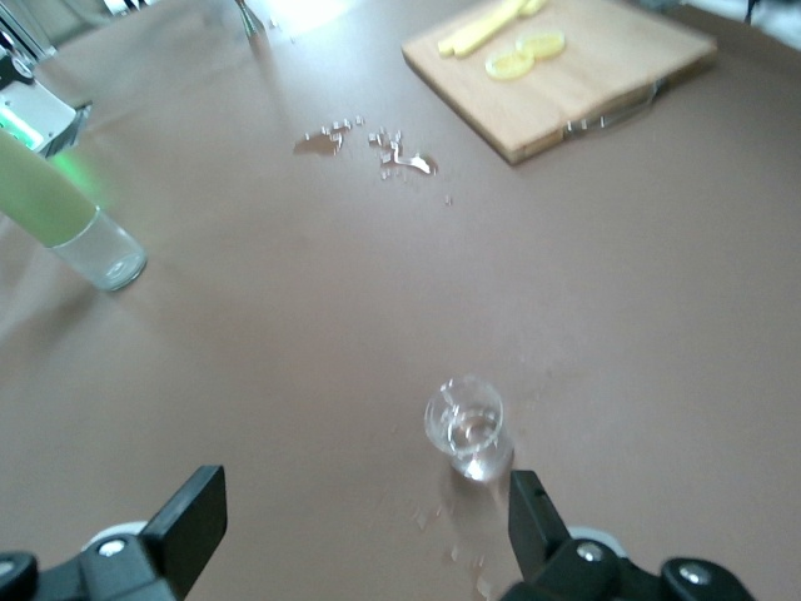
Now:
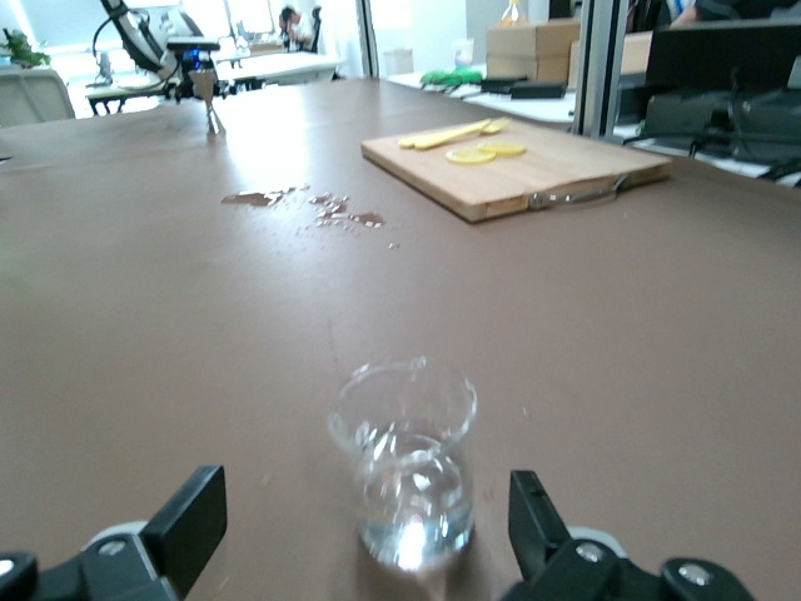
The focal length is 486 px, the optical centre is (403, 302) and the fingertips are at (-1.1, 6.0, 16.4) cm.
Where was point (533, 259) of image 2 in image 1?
[566, 209]
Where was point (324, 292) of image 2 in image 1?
[399, 267]
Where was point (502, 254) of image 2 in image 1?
[539, 205]
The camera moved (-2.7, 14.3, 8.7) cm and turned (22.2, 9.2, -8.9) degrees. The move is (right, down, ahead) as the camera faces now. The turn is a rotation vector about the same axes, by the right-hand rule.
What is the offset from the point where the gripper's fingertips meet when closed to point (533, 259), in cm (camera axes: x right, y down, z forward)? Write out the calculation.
In image 1: (566, 209)
Lens distortion: small
Corrected for the turn = (566, 209) rotated by (-22.2, -9.2, 8.9) degrees = (481, 419)
Shift in y = 419 − 259 = 160 px
Pixels from centre = 419 − 302 = 117 px
Depth = (focal length × move down − pixels from centre × move ahead) ÷ shift = (486 × 14.3 − 117 × 8.7) ÷ 160 = (6949.8 − 1017.9) ÷ 160 = 5931.9 ÷ 160 = 37.1 cm
Right of the camera = (x − centre x) × depth ÷ focal length = (533 − 403) × 37.1 ÷ 486 = 9.9 cm
Down from the camera = (y − centre y) × depth ÷ focal length = (259 − 302) × 37.1 ÷ 486 = -3.3 cm
From the fingertips = (right, down, depth) − fingertips = (9.9, -3.3, 37.1) − (-1.1, 6.0, 16.4) = (11.0, -9.3, 20.7) cm
Would closing now pinch that exact spot? no
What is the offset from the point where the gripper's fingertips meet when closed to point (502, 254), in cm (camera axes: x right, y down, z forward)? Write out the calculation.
In image 1: (539, 205)
Lens distortion: small
Corrected for the turn = (539, 205) rotated by (-22.2, -9.2, 8.9) degrees = (456, 411)
Shift in y = 411 − 254 = 157 px
Pixels from centre = 411 − 302 = 109 px
Depth = (focal length × move down − pixels from centre × move ahead) ÷ shift = (486 × 14.3 − 109 × 8.7) ÷ 157 = (6949.8 − 948.3) ÷ 157 = 6001.5 ÷ 157 = 38.2 cm
Right of the camera = (x − centre x) × depth ÷ focal length = (502 − 403) × 38.2 ÷ 486 = 7.8 cm
Down from the camera = (y − centre y) × depth ÷ focal length = (254 − 302) × 38.2 ÷ 486 = -3.8 cm
From the fingertips = (right, down, depth) − fingertips = (7.8, -3.8, 38.2) − (-1.1, 6.0, 16.4) = (8.9, -9.8, 21.8) cm
Would closing now pinch that exact spot? no
